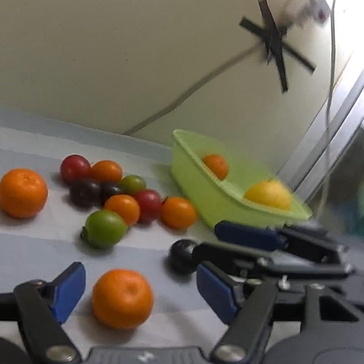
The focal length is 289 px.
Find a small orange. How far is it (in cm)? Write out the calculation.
Location: (122, 299)
Opposite edges: (91, 295), (153, 304)
Size in the image = sqrt((153 - 91)**2 + (304 - 295)**2) = 63 px
Physical size ~ 3.6 cm
Depth = focal length * physical size / size in the image = 289 * 3.6 / 63 = 16.5 cm
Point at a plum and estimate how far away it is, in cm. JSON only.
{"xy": [182, 255], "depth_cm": 22.6}
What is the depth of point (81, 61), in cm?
36.4
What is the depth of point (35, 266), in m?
0.180
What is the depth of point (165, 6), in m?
0.346
